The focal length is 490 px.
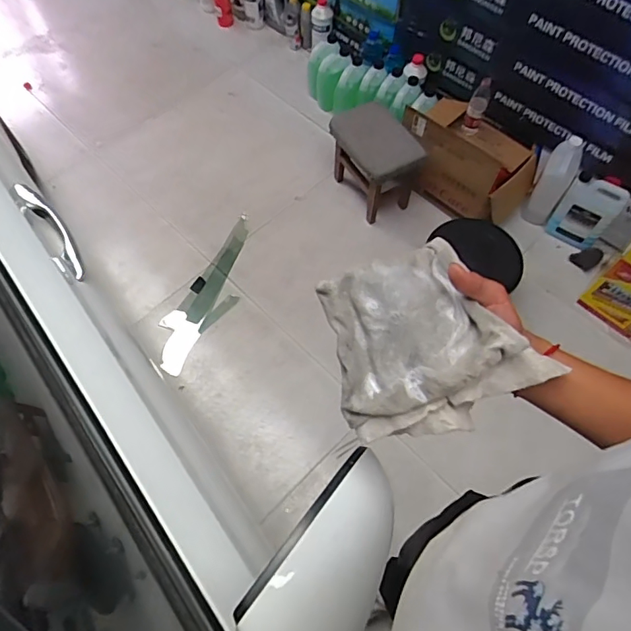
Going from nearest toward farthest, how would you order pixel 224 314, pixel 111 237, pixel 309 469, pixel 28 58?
1. pixel 309 469
2. pixel 224 314
3. pixel 111 237
4. pixel 28 58

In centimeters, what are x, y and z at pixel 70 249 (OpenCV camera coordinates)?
(-45.7, -12.4, 92.0)

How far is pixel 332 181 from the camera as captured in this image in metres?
1.98

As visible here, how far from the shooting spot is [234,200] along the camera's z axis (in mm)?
1961

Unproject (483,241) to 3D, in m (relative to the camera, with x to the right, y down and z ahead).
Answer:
(0.564, -0.249, 1.652)

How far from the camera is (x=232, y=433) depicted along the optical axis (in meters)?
1.53

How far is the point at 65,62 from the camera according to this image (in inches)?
95.14

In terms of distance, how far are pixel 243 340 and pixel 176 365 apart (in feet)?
0.76

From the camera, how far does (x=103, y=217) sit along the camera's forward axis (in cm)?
187.7

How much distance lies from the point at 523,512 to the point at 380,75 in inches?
76.58

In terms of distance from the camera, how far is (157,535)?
59.6 centimetres

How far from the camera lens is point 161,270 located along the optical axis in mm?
1838

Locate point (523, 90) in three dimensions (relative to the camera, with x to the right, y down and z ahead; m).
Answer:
(0.723, -0.780, 1.709)

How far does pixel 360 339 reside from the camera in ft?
1.49

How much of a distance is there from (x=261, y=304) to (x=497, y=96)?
1.15 m

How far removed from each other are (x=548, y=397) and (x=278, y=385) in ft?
3.87

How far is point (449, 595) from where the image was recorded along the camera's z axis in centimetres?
35.2

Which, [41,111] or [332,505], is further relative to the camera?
[41,111]

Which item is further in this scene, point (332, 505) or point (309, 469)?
point (309, 469)

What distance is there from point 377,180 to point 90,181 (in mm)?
1155

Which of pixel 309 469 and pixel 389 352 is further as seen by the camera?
pixel 309 469

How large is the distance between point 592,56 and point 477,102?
1.127ft

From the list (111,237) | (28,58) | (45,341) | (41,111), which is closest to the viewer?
(45,341)
